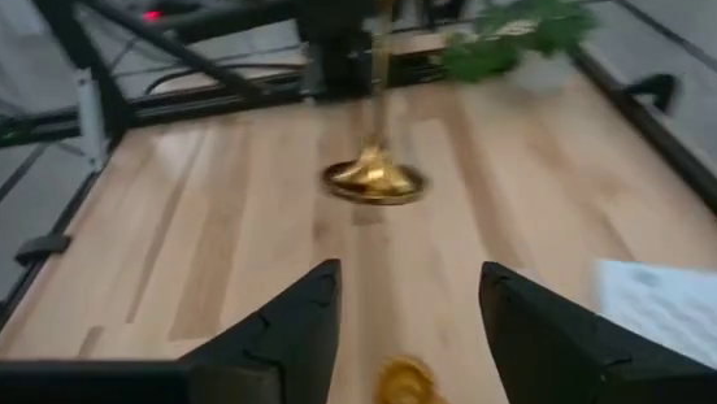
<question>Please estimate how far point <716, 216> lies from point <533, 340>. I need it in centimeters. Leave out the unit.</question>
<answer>44.2</answer>
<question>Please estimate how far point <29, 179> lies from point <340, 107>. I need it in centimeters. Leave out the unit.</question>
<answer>48.4</answer>
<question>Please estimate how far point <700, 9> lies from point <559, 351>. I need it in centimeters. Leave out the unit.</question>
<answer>315.3</answer>
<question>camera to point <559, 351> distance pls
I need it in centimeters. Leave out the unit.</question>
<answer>6.6</answer>
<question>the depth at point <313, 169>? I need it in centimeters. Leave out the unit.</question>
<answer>54.2</answer>
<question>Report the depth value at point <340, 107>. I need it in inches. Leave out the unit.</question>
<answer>25.4</answer>
